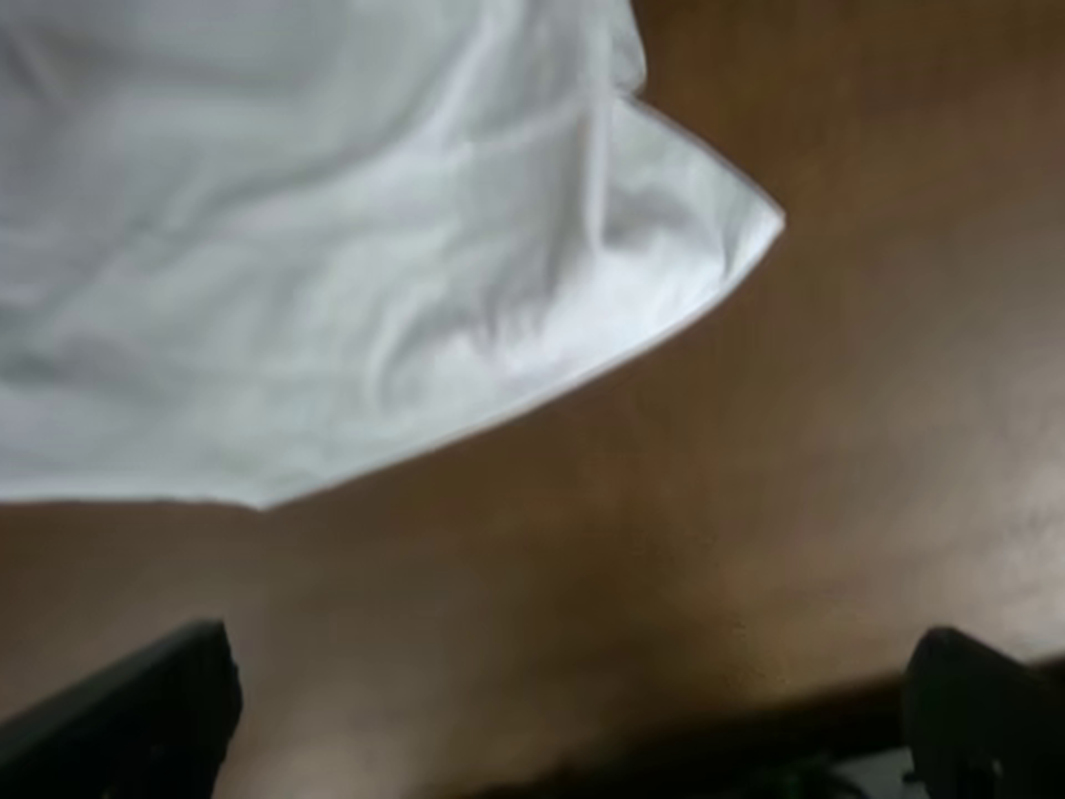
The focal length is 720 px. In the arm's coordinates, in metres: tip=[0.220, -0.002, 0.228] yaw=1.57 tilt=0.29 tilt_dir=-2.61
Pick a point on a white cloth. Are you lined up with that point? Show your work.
White cloth: pixel (278, 231)
Where the gripper would land: (652, 382)
Offset right in the picture ≈ -0.178 m
Offset up in the picture ≈ 0.067 m
Picture right, in the arm's axes = (cos(yaw), sin(yaw)) = (cos(1.57), sin(1.57)) = (0.001, 1.000)
Picture up, in the arm's axes = (-sin(yaw), cos(yaw)) = (-1.000, 0.001)
Move = offset right × picture right + offset up × picture up = -0.178 × (0.001, 1.000) + 0.067 × (-1.000, 0.001) = (-0.067, -0.178) m
Goal = tip + move = (0.220, -0.002) + (-0.067, -0.178) = (0.153, -0.180) m
Distance to move = √((-0.067)² + (-0.178)²) = 0.190 m
Lined up (within 0.02 m)? 0.190 ≥ 0.02, so no
